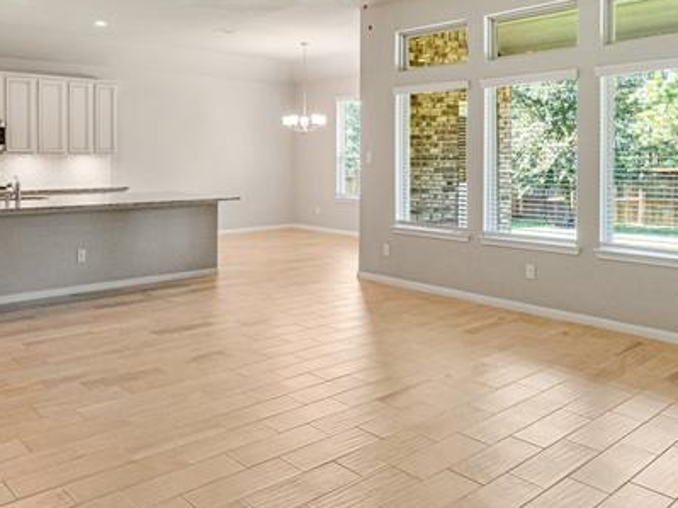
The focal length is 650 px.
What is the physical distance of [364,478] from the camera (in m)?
2.94

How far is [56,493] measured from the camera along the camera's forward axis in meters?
2.72

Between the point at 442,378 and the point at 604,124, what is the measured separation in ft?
8.49

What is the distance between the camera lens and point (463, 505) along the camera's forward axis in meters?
2.75

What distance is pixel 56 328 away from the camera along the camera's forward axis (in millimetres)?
5139

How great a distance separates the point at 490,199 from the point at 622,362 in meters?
2.06

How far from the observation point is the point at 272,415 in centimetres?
358

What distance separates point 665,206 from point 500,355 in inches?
71.4

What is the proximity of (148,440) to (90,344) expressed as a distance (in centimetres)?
179

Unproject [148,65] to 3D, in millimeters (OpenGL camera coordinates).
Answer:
(-3070, 3046, -9775)

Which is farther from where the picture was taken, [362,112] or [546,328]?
[362,112]

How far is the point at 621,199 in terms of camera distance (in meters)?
5.38

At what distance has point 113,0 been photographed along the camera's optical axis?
6.54 m

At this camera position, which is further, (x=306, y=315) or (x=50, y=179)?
(x=50, y=179)

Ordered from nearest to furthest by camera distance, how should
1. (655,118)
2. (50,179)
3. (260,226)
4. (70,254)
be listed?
(655,118) → (70,254) → (50,179) → (260,226)

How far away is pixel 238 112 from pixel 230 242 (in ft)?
7.95

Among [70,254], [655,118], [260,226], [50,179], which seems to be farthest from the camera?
[260,226]

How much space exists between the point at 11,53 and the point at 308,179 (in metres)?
5.50

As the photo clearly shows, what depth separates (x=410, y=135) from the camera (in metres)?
6.89

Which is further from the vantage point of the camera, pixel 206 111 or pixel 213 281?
pixel 206 111

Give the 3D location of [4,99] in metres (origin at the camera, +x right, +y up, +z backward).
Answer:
(-4.63, 2.15, -8.34)

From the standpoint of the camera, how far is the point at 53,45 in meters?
8.42

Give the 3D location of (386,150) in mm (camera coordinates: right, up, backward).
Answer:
(487, 1180, -7012)
